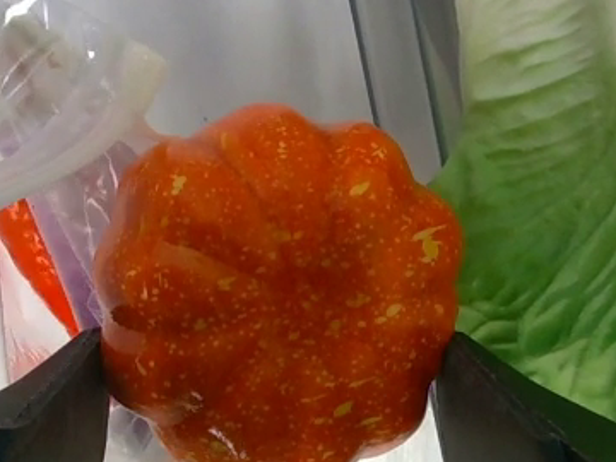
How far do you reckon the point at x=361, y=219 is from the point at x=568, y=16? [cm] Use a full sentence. From the point at x=361, y=219 to the point at x=568, y=16 it is 7.5cm.
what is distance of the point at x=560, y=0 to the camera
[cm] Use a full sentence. The point at x=560, y=0 sits 15.8cm from the camera.
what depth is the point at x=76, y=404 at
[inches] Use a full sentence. The point at x=76, y=404 lies at roughly 4.4in from the camera.
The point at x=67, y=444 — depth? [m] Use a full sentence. From where the picture was taken, the point at x=67, y=444 is about 0.109m away.
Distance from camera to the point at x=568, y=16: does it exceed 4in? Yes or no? yes
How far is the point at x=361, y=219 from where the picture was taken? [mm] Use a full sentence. Looking through the camera, the point at x=361, y=219 is about 126mm away.
